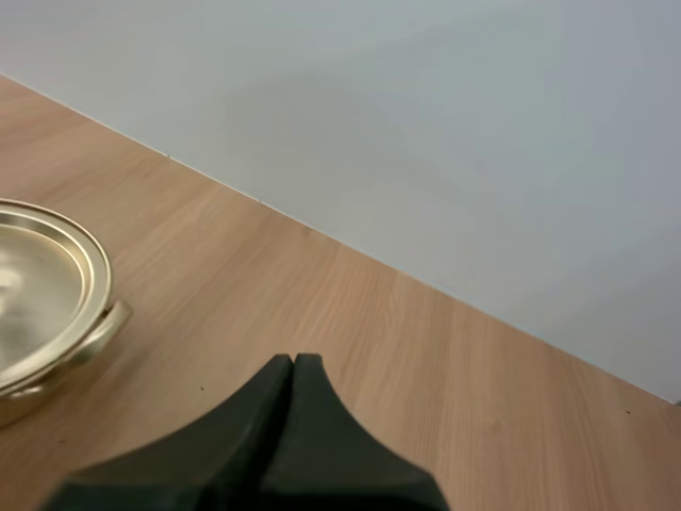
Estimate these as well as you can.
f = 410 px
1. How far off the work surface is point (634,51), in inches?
About 12.5 inches
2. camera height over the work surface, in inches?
About 12.6 inches
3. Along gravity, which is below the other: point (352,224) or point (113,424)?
Point (113,424)
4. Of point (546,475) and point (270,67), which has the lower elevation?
Point (546,475)
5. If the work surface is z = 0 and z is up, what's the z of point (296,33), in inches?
About 8.3 inches
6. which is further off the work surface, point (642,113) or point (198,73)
Point (642,113)
